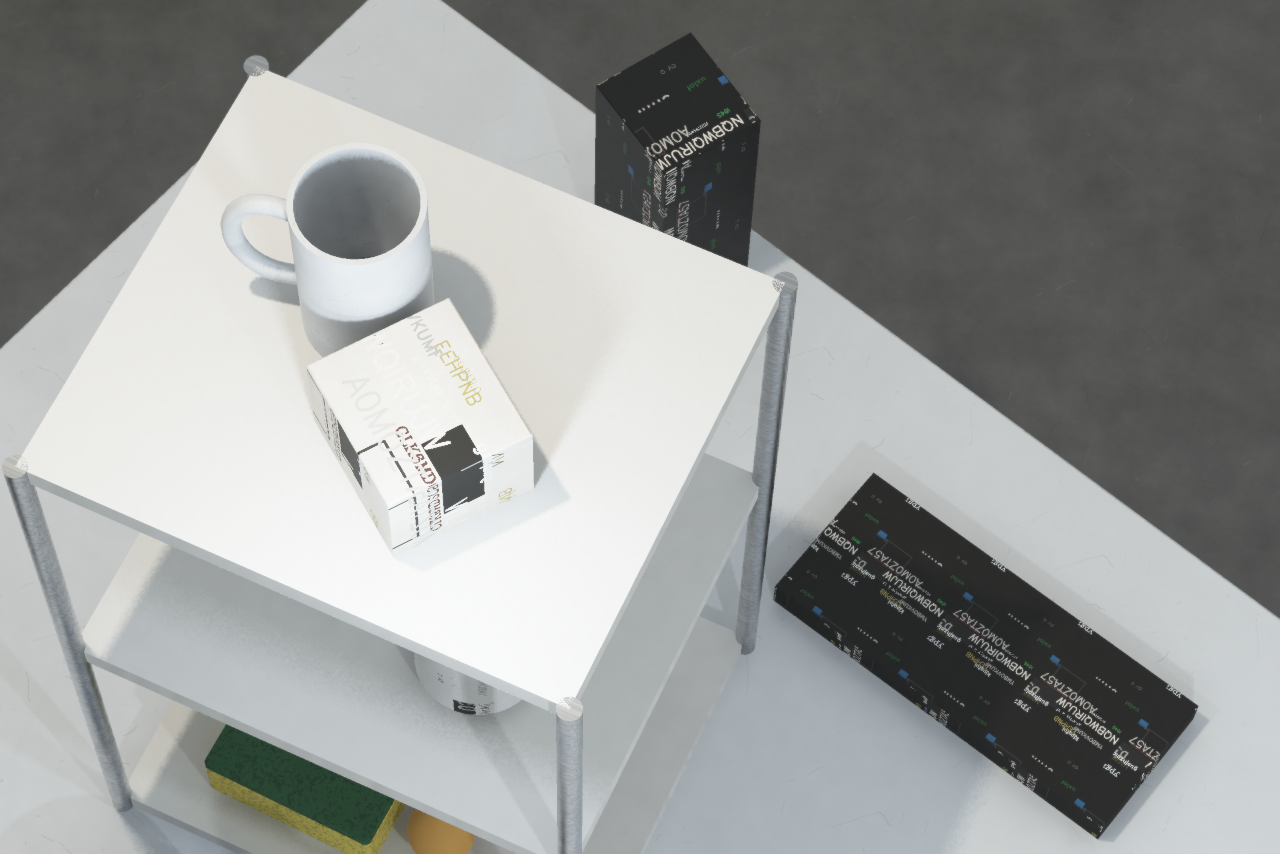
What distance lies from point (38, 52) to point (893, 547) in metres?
1.200

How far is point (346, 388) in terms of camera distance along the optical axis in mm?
1664

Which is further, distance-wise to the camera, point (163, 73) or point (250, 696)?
point (163, 73)

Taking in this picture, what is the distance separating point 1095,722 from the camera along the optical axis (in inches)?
83.85

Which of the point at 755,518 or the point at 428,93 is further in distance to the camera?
the point at 428,93

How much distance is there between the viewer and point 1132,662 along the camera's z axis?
2.147 m

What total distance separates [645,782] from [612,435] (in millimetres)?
447

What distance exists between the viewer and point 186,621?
6.288ft

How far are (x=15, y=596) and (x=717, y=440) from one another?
0.444 m

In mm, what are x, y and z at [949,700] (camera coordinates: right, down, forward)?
(185, 164, 2135)

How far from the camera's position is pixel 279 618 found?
6.293 ft

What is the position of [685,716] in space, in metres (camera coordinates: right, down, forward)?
(0.027, 0.174, 2.137)

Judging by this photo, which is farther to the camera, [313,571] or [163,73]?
[163,73]

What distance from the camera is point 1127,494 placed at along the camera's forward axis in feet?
9.567

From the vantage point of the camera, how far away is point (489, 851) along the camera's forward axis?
2.097m

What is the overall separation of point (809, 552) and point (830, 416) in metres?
0.108

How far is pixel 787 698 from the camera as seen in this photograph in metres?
2.158
